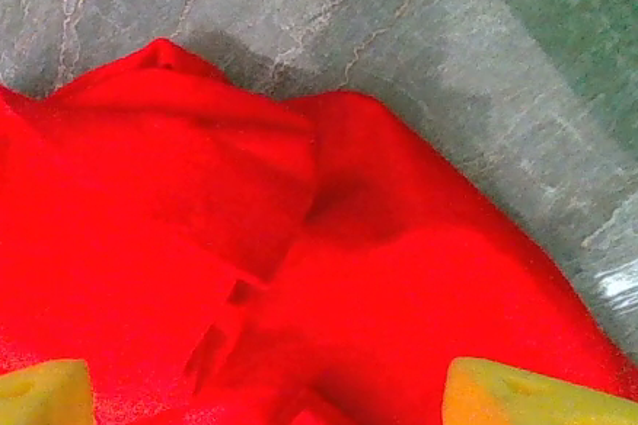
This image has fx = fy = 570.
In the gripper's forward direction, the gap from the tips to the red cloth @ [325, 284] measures 0.06 m.
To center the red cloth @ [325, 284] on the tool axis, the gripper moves 0.02 m to the right and 0.03 m down.
